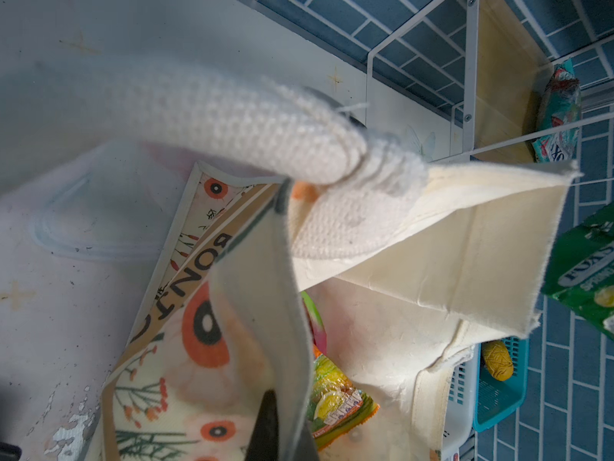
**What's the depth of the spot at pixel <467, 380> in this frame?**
Seen from the camera, the spot at pixel <467, 380> lies at a depth of 473 millimeters.

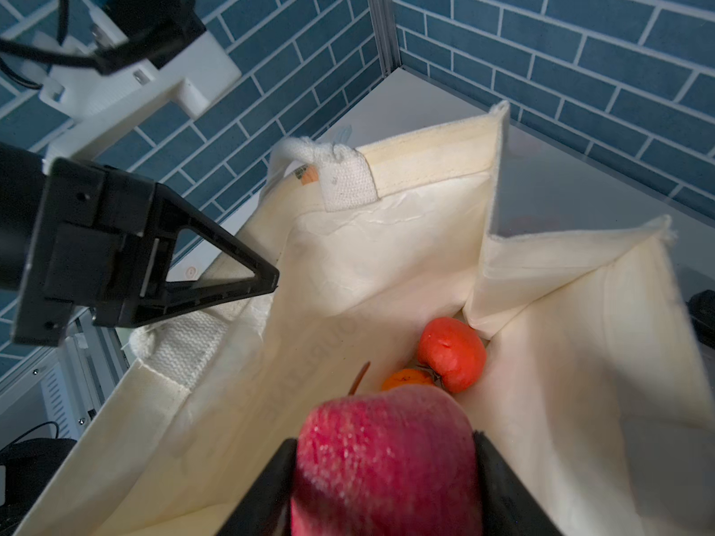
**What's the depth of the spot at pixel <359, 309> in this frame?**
Seen from the camera, the spot at pixel <359, 309> lies at a depth of 294 millimeters.

